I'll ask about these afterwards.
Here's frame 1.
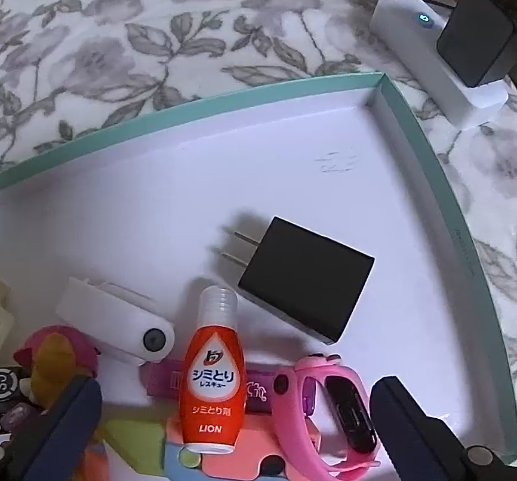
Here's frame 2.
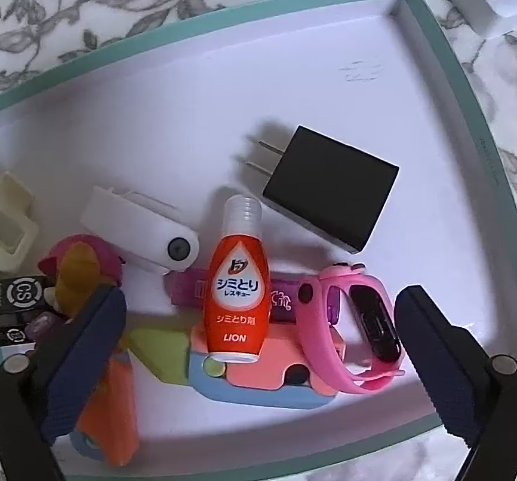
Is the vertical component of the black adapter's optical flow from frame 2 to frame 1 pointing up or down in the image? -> Down.
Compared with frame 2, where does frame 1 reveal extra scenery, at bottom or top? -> Top.
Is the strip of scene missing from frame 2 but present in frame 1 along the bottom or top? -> Top.
